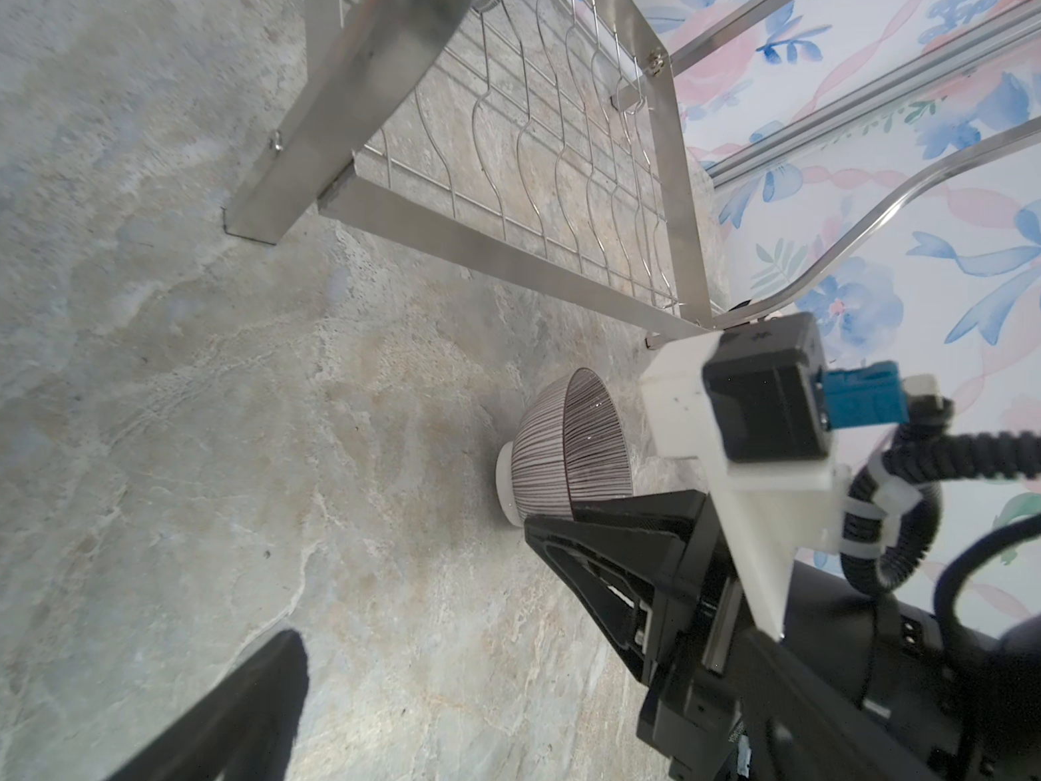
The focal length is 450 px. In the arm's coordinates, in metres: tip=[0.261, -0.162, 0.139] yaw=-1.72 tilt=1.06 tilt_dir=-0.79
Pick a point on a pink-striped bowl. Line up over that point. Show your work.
Pink-striped bowl: pixel (560, 421)
Spot straight below the gripper: (282, 606)
Error right in the picture ~ 0.093 m
Error up in the picture ~ 0.076 m
Picture right, in the arm's axes = (cos(yaw), sin(yaw)) = (cos(-1.72), sin(-1.72)) = (-0.149, -0.989)
Picture up, in the arm's axes = (-sin(yaw), cos(yaw)) = (0.989, -0.149)
Move = error right * picture right + error up * picture up = 0.093 * (-0.149, -0.989) + 0.076 * (0.989, -0.149) = (0.061, -0.103) m
Target = tip + move = (0.261, -0.162) + (0.061, -0.103) = (0.322, -0.265) m
Distance to move = sqrt(0.061**2 + (-0.103)**2) = 0.120 m
Lined up already (within 0.02 m)? 0.120 >= 0.02, so no
